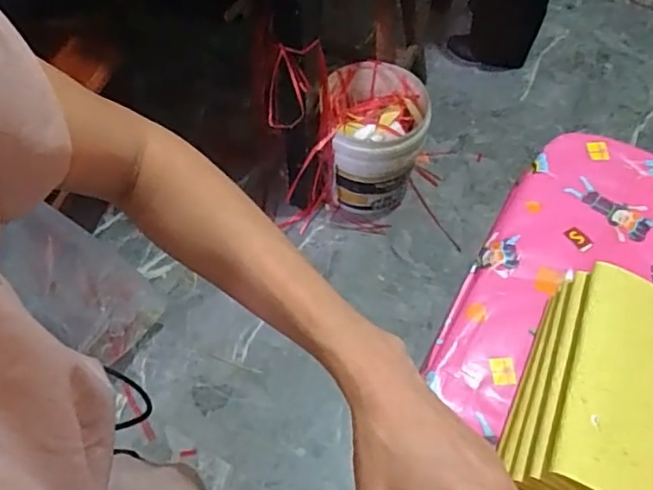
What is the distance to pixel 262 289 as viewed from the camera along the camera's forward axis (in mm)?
343

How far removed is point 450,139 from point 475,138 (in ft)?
0.21

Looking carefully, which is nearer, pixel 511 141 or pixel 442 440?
pixel 442 440

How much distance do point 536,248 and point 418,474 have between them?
0.885 feet

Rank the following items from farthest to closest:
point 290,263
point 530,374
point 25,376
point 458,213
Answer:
point 458,213 > point 530,374 > point 290,263 > point 25,376

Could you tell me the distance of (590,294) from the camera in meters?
0.40

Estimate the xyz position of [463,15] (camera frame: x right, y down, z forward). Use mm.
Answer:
(410, -684, 1720)

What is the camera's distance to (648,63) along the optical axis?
1632 millimetres

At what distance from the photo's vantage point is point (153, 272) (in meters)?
1.32

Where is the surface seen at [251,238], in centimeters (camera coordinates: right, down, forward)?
(-4.5, -0.4, 35.4)

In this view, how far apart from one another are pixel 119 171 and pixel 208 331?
95.5cm

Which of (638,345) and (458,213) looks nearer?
(638,345)

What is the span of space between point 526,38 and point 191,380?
4.256 feet

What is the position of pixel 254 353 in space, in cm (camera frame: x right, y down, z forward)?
(-15.1, 22.6, 123.3)

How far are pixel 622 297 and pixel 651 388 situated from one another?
6.1 cm

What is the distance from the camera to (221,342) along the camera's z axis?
124.7cm

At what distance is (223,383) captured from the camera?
3.946 feet

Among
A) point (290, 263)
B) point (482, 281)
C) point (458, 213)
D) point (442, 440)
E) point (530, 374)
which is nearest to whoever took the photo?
point (442, 440)

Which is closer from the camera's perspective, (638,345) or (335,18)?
(638,345)

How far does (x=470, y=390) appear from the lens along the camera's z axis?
1.428ft

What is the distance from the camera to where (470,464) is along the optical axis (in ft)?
0.97

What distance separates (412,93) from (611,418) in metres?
1.03

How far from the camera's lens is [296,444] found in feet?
3.76
